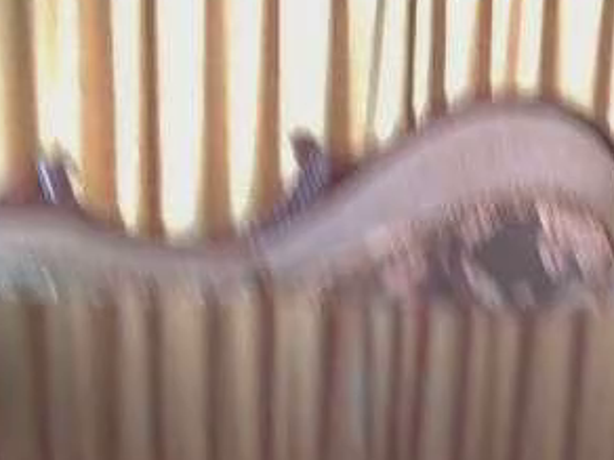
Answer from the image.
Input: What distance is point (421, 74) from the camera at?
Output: around 2.489 m
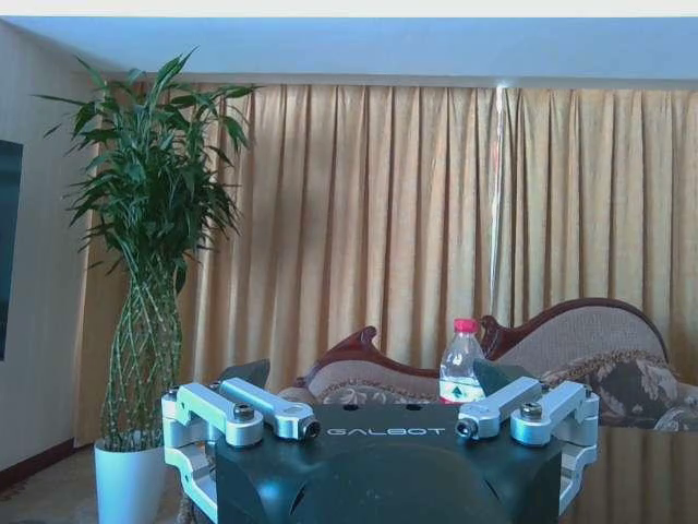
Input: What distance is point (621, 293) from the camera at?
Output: around 2.540 m
